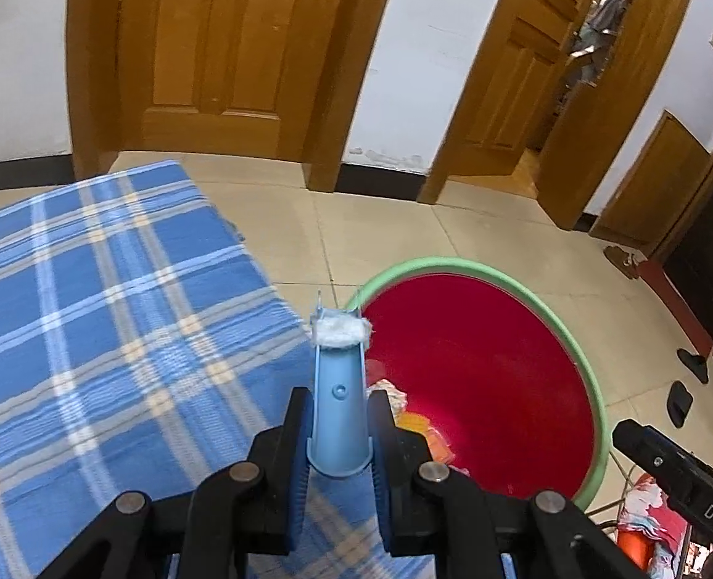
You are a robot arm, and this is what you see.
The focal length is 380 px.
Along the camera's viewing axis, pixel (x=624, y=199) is 168.1 cm out.
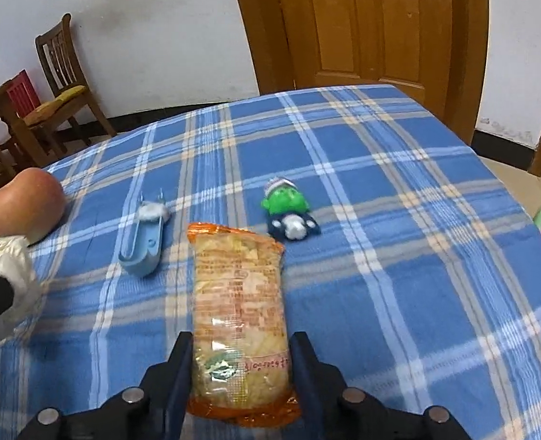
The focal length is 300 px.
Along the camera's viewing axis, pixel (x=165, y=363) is 8.5 cm out.
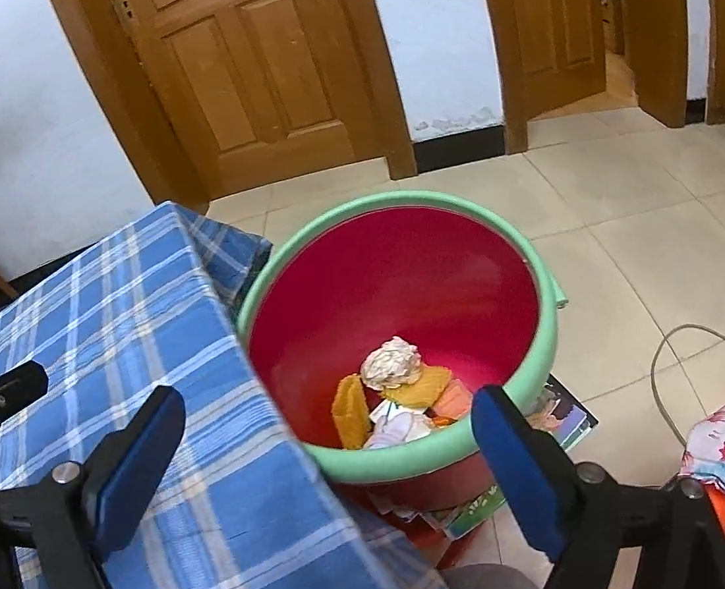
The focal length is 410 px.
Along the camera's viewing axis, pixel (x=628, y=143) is 127.1 cm out.
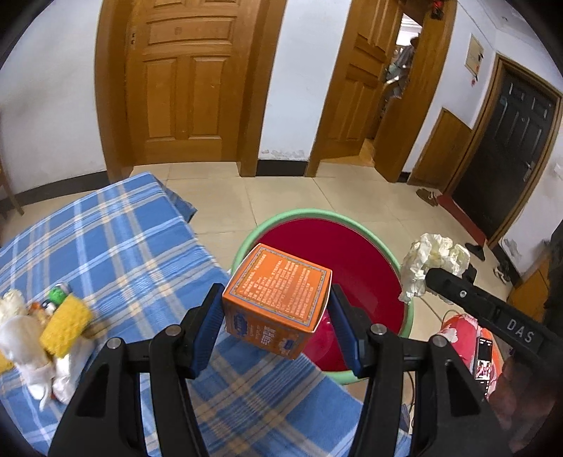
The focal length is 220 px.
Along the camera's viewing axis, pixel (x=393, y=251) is 110.9 cm out.
